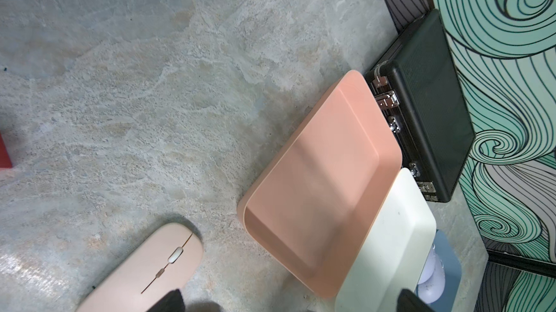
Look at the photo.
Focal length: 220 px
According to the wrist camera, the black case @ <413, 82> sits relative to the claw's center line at 6 cm up.
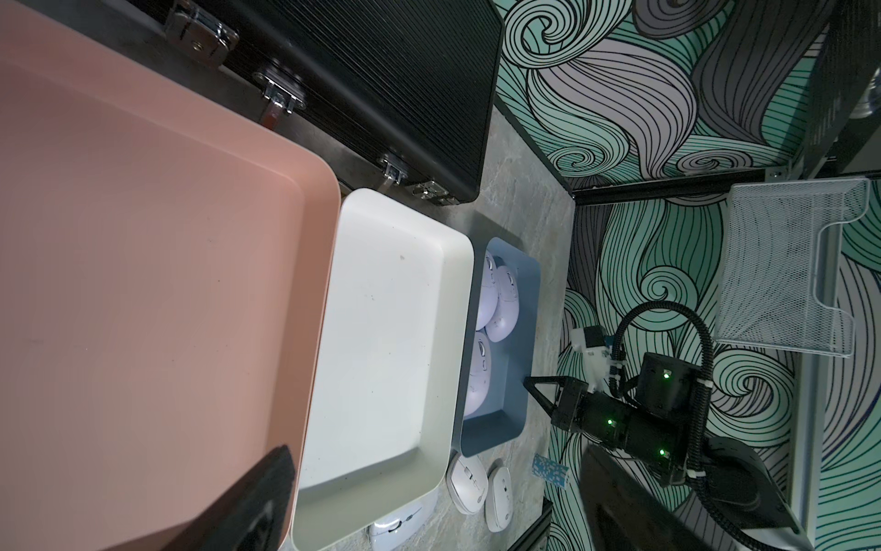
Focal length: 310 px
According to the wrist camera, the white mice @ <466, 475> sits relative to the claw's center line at 33 cm down.
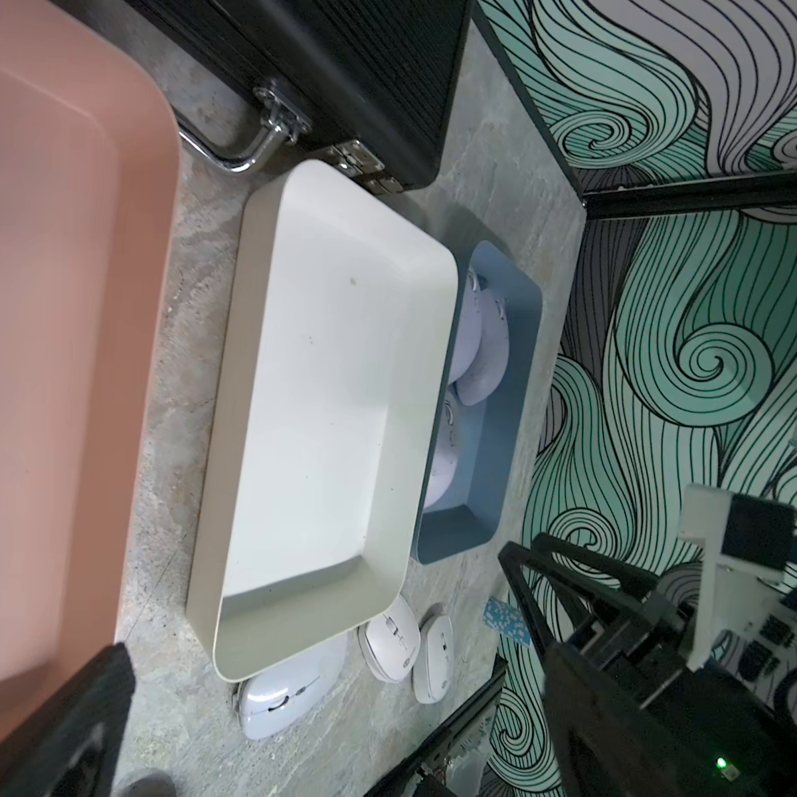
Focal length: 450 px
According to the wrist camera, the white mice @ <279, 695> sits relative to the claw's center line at 22 cm down.
